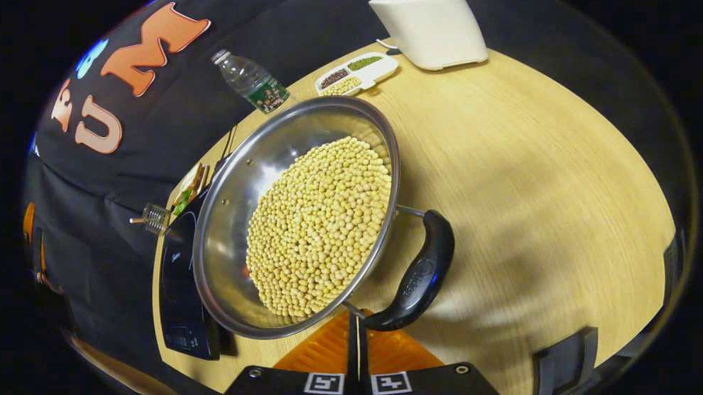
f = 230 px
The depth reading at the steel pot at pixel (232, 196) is 287 millimeters.
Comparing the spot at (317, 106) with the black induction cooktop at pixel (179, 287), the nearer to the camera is the spot at (317, 106).
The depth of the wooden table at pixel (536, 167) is 153 millimeters.
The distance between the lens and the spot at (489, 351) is 102 millimeters.
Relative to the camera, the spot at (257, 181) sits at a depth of 300 millimeters.
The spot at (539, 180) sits 147 millimeters from the camera.
